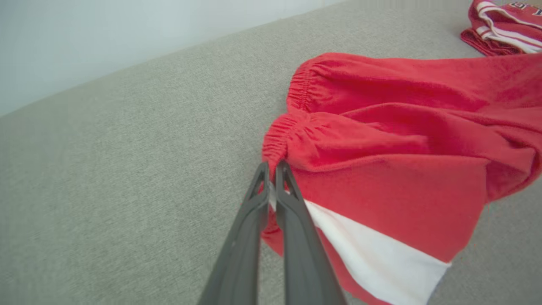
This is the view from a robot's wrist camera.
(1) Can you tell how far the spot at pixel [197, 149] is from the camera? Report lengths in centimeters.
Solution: Roughly 18.8 centimeters from the viewpoint.
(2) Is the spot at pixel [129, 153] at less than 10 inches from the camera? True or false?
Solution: true
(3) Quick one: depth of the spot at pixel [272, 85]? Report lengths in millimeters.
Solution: Its depth is about 227 millimeters.
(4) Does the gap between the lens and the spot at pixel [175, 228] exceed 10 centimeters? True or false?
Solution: true
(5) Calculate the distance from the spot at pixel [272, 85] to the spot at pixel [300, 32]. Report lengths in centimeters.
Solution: My estimate is 12.0 centimeters.
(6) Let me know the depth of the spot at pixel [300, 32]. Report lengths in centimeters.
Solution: Maybe 29.0 centimeters.
